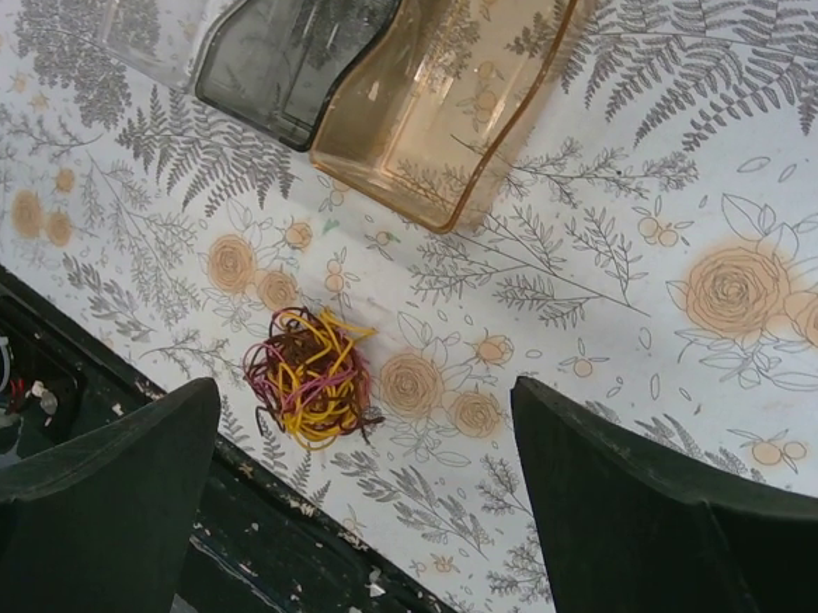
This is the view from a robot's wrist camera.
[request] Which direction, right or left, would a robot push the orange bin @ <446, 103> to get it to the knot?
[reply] Left
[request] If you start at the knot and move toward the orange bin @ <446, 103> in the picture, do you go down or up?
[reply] Up
